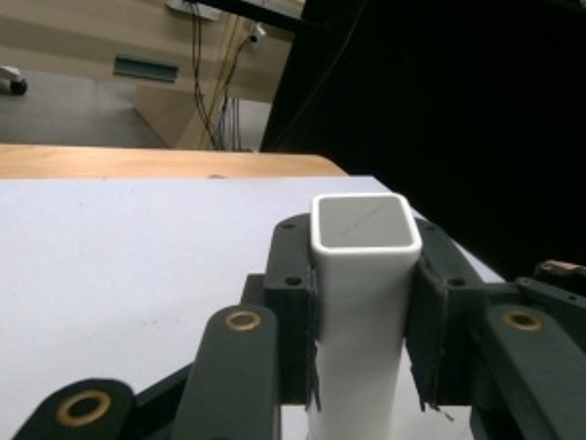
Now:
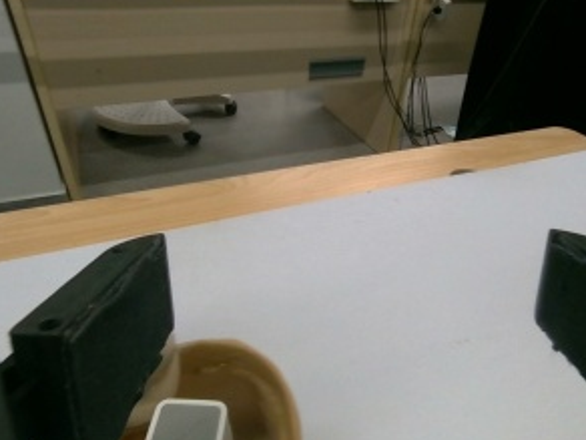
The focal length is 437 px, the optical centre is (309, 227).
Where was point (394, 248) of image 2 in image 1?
[111, 234]
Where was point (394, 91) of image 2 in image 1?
[205, 106]
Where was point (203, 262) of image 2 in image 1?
out of view
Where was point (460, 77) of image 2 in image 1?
[266, 106]
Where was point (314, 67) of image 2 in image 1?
[120, 62]
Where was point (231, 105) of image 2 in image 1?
[20, 84]
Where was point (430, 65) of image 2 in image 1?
[241, 88]
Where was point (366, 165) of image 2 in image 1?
[119, 157]
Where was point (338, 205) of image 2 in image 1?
[63, 187]
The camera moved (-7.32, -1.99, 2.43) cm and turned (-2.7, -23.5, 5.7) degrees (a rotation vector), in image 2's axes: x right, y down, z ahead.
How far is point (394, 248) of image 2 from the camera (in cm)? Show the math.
Same point in image 1: (111, 234)
Lens distortion: small
With the camera's turn undone = (111, 234) rotated by (2.7, 23.5, -5.7) degrees = (303, 223)
Shift in x = 303 − 394 = -91 px
Pixels from centre = 303 − 309 = -6 px
Depth = (focal length × move right − pixels from centre × move ahead) ÷ shift = (437 × (-7.32) − (-6) × 2.43) ÷ (-91) = (-3198.84 − (-14.58)) ÷ (-91) = -3184.26 ÷ (-91) = 35.0 cm
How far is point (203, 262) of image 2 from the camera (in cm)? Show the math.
Same point in image 1: out of view, so can't triangulate
Depth by eye ≈ 31.7 cm
